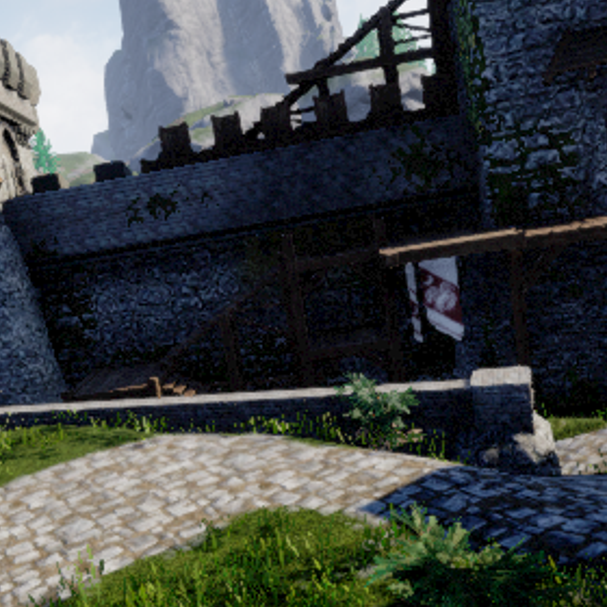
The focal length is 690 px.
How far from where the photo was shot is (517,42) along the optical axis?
75.8ft

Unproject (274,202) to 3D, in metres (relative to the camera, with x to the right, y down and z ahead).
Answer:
(-1.27, -3.71, 26.06)

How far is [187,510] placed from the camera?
30.4 ft

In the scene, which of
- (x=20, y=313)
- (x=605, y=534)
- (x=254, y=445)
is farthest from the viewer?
(x=20, y=313)

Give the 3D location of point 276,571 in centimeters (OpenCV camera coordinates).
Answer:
(-32, 275, 702)

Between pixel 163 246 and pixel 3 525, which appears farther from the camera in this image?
pixel 163 246

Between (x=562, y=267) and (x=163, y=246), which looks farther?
(x=163, y=246)

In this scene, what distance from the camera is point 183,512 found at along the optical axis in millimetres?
9225

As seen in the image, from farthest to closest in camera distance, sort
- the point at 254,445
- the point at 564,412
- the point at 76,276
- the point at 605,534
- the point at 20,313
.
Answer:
the point at 76,276, the point at 20,313, the point at 564,412, the point at 254,445, the point at 605,534

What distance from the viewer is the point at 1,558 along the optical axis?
8.45 metres

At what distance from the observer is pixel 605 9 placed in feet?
74.7

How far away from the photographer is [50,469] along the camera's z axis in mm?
11510

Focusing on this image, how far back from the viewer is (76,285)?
27.0 metres

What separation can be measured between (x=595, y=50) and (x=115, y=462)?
19284mm

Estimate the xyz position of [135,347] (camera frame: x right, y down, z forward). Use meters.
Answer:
(-6.95, 1.84, 27.45)

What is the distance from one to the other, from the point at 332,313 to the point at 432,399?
1415cm

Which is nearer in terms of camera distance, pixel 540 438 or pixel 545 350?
pixel 540 438

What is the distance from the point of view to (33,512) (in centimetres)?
976

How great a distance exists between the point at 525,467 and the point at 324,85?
18.4m

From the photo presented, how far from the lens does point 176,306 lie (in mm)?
27191

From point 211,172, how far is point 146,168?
2895 mm

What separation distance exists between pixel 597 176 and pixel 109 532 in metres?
19.9

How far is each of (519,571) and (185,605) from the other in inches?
118
